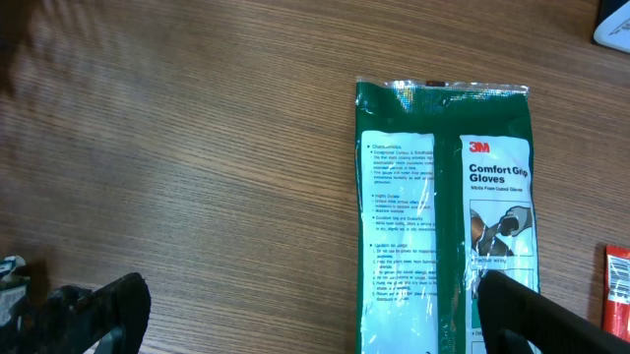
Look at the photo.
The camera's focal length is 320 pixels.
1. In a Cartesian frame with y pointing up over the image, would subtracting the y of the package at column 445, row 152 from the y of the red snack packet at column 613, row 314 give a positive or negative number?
negative
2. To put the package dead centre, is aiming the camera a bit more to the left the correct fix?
no
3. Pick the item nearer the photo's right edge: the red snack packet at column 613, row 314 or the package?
the red snack packet
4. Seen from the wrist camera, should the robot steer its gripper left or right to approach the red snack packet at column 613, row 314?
right
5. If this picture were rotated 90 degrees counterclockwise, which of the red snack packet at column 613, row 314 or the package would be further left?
the package
